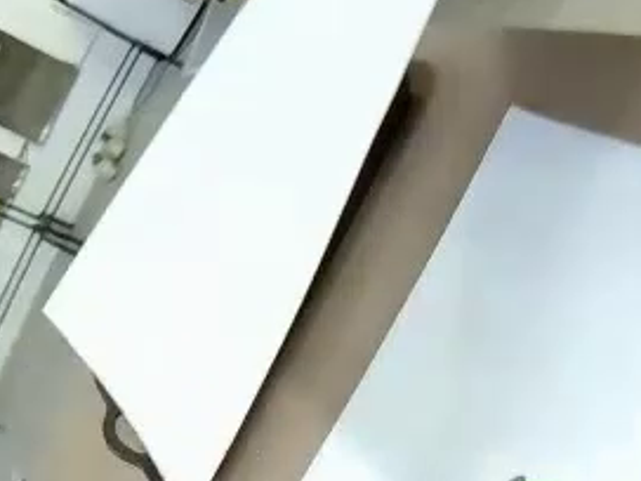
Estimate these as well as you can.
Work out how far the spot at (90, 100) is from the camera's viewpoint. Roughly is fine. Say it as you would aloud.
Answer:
Four thousand two hundred thirty-one millimetres
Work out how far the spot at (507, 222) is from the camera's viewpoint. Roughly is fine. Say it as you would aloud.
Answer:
Four hundred ninety-seven millimetres
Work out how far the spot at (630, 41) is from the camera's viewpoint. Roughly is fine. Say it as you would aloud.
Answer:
Four hundred seventy-three millimetres
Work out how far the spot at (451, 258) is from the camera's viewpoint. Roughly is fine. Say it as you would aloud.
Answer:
Five hundred twenty-three millimetres
